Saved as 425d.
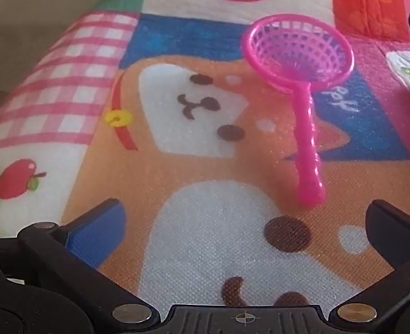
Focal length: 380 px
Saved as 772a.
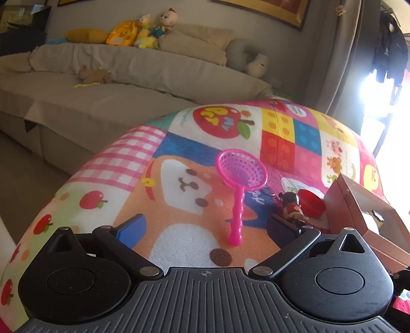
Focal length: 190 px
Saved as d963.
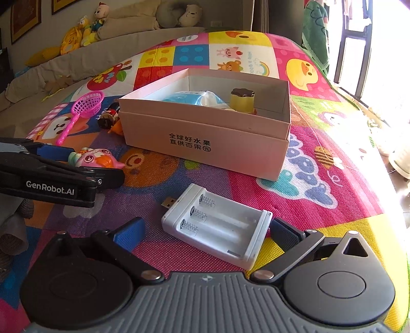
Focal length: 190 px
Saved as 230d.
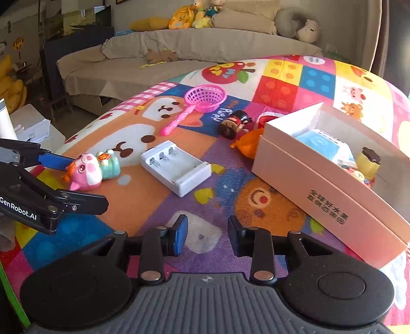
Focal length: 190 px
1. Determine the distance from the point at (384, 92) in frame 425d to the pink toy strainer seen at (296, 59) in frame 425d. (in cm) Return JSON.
{"estimate_cm": 7.9}
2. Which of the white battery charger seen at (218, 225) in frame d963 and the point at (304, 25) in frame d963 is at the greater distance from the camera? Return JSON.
{"estimate": "point at (304, 25) in frame d963"}
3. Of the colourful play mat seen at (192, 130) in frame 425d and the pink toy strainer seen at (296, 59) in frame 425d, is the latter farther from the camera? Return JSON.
{"estimate": true}
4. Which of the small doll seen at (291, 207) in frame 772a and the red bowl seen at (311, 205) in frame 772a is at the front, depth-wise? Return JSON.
{"estimate": "small doll"}
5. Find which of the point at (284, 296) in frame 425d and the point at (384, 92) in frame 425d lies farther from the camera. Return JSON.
{"estimate": "point at (384, 92) in frame 425d"}
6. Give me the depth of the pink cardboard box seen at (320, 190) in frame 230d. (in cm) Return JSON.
{"estimate_cm": 16.2}
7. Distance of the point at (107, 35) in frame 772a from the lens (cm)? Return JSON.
{"estimate_cm": 117.3}
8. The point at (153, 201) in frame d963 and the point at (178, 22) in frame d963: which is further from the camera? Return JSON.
{"estimate": "point at (178, 22) in frame d963"}
